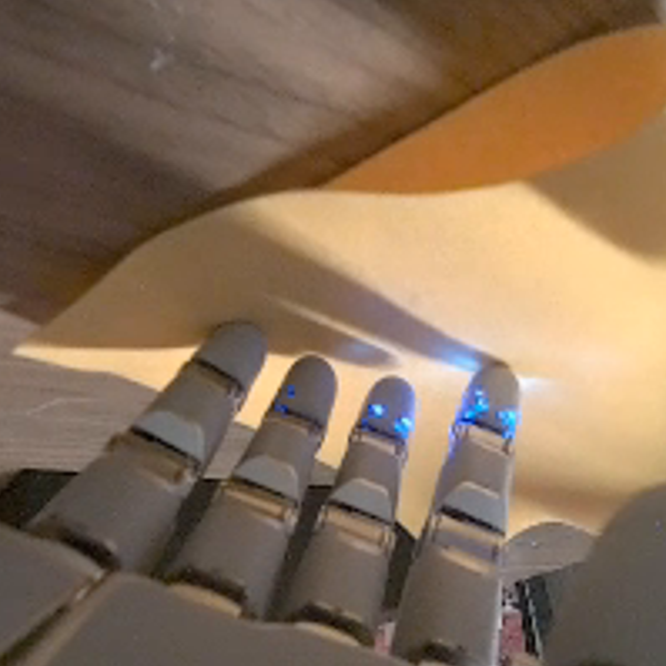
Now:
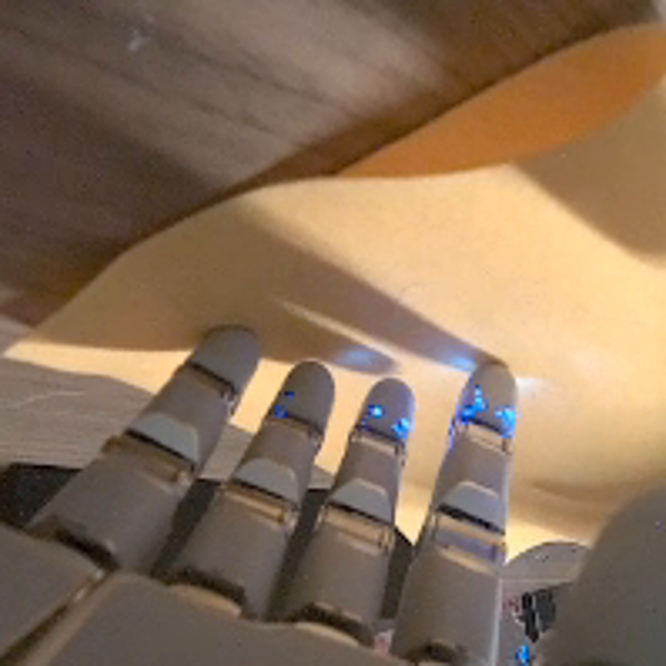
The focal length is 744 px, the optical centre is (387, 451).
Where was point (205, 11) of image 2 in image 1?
[225, 29]
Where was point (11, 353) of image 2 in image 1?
[18, 352]
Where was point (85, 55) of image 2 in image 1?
[107, 74]
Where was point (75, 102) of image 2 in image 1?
[96, 119]
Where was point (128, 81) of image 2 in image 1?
[148, 98]
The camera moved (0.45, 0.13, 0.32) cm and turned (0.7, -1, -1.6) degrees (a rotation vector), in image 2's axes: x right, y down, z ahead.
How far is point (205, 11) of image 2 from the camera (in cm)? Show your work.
Match in image 1: (225, 29)
Lens distortion: small, but non-square pixels can throw off triangulation
Depth by eye ≈ 8.4 cm
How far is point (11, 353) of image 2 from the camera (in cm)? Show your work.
Match in image 1: (18, 352)
Lens distortion: small, but non-square pixels can throw off triangulation
Depth by eye ≈ 13.7 cm
